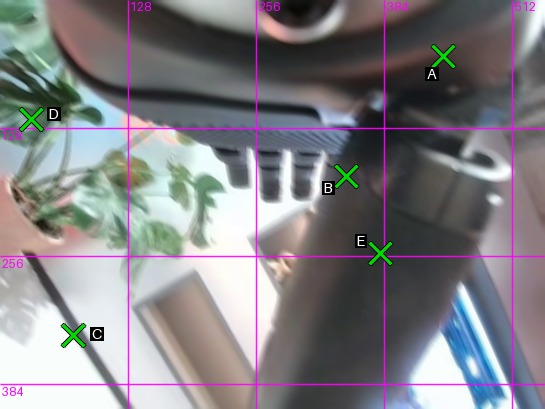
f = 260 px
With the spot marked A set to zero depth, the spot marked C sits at 42.6 inches.
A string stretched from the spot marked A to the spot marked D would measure 33.7 inches.
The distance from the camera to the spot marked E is 2.7 inches.
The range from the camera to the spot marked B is 2.7 inches.
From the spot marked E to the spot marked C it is 59.8 inches.
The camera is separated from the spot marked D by 23.6 inches.
